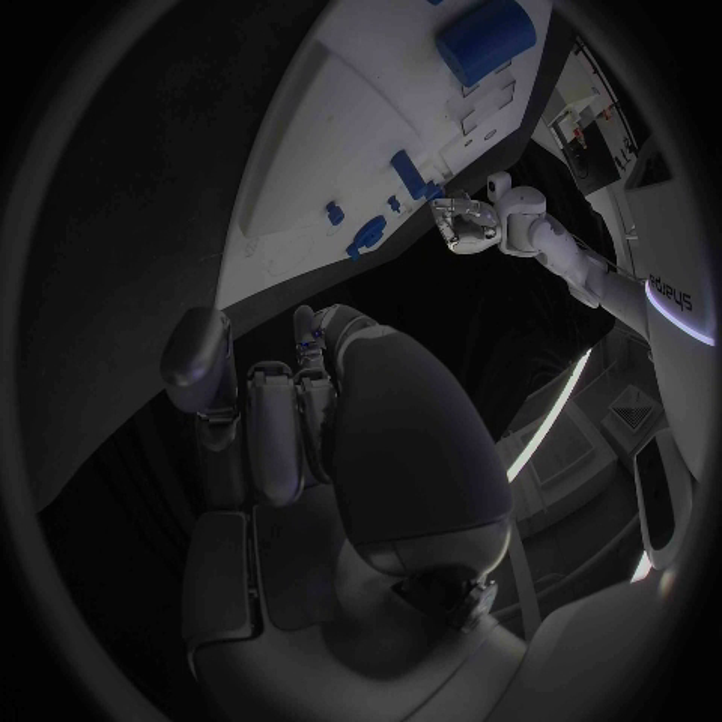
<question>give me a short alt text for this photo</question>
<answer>robot hands near a white table with blue parts</answer>
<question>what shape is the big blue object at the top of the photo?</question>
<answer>it's roughly a cylinder.</answer>
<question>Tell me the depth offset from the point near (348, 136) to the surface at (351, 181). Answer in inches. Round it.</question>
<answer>2 inches</answer>
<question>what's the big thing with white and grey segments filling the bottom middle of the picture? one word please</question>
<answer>hand</answer>
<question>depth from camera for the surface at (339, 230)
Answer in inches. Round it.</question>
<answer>10 inches</answer>
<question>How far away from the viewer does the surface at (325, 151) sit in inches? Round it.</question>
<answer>4 inches</answer>
